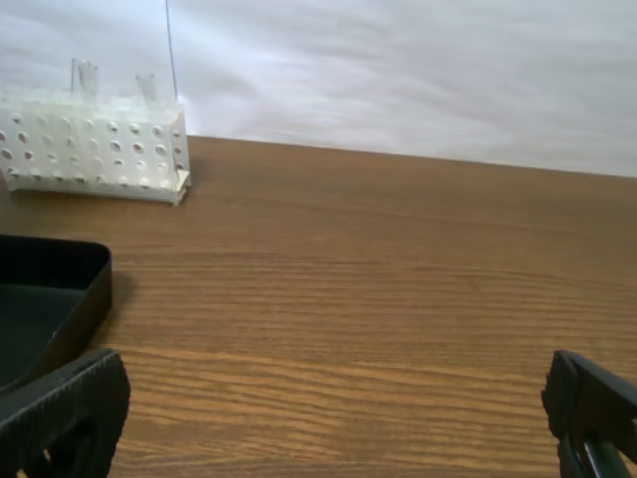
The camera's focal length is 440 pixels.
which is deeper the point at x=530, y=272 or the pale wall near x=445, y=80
pale wall near x=445, y=80
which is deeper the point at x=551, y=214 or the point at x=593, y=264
point at x=551, y=214
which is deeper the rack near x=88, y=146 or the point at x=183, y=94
point at x=183, y=94
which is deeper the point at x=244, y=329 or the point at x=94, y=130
point at x=94, y=130
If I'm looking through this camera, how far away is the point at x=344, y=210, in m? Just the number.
0.488
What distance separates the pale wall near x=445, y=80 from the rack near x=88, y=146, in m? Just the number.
0.432
